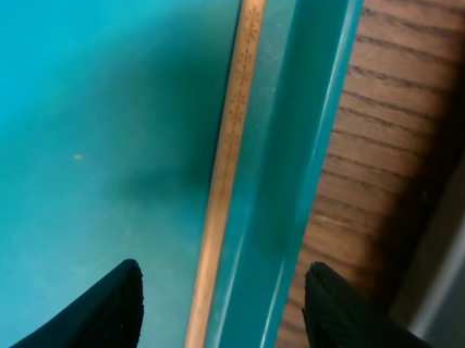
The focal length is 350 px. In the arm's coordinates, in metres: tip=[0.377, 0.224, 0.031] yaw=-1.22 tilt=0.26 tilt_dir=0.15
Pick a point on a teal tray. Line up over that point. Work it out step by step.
Teal tray: pixel (47, 148)
Where the gripper would land: (217, 230)
Offset right in the image ≈ -0.060 m
Offset up in the image ≈ 0.029 m
Image right, in the arm's axes = (cos(yaw), sin(yaw)) = (cos(-1.22), sin(-1.22)) = (0.344, -0.939)
Image up, in the arm's axes = (-sin(yaw), cos(yaw)) = (0.939, 0.344)
Move = offset right × image right + offset up × image up = -0.060 × (0.344, -0.939) + 0.029 × (0.939, 0.344) = (0.007, 0.066) m
New position = tip + move = (0.377, 0.224) + (0.007, 0.066) = (0.384, 0.290) m
Distance to move = √(0.007² + 0.066²) = 0.066 m
Lined up already (within 0.02 m)? 0.066 ≥ 0.02, so no
